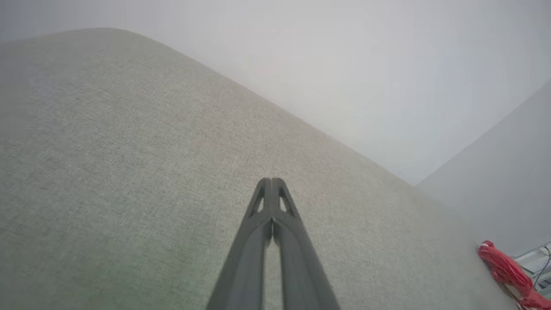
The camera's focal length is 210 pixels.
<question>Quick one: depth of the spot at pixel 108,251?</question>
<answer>approximately 135 millimeters</answer>
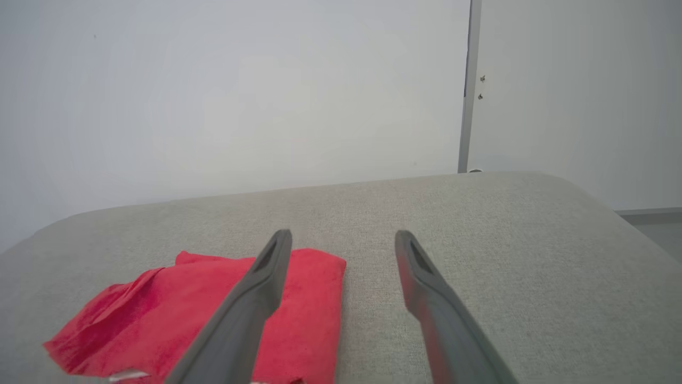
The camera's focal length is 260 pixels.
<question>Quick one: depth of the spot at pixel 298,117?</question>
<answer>approximately 590 millimeters</answer>
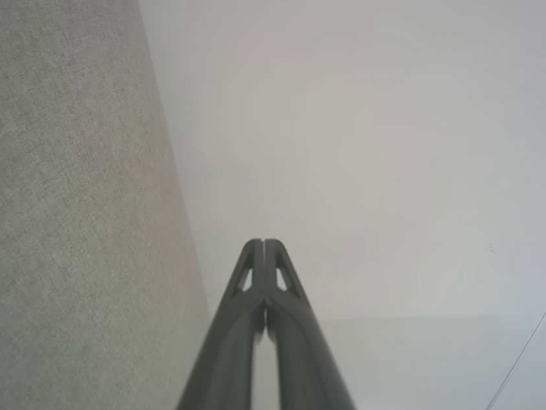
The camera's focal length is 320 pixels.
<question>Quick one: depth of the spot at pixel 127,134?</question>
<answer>approximately 267 millimeters</answer>
